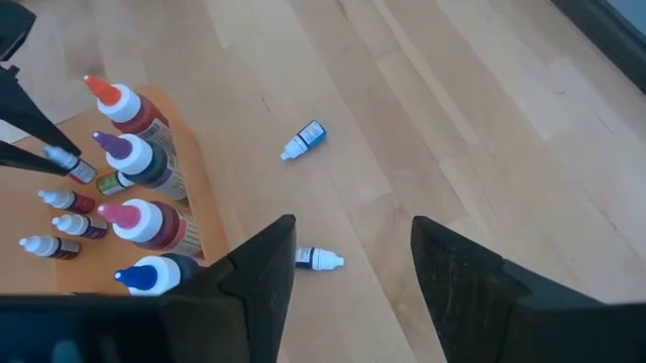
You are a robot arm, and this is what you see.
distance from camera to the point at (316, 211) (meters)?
0.299 meters

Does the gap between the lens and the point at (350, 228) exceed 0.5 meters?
no

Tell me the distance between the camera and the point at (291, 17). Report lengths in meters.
0.377 meters

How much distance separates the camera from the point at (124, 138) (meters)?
0.230 meters

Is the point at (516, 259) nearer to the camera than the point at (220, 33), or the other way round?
the point at (516, 259)

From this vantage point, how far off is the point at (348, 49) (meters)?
0.352 meters

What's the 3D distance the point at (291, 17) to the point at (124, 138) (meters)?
0.240 meters

